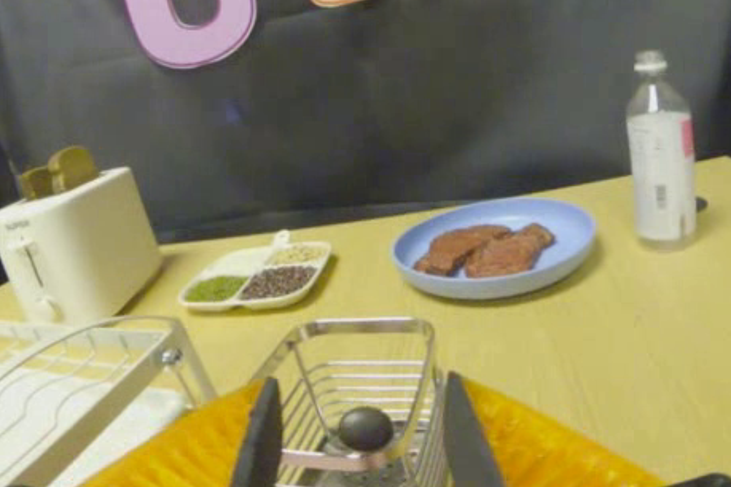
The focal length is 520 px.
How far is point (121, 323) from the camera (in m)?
0.531
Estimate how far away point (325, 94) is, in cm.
80.3
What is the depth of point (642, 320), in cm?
33.8
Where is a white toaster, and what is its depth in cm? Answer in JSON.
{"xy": [74, 239], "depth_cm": 49.6}
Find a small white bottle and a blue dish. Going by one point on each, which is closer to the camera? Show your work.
Small white bottle: pixel (661, 116), depth: about 41.7 cm
Blue dish: pixel (513, 212), depth: about 56.4 cm
Compare the depths: 41.7 < 56.4
Closer to the camera: small white bottle
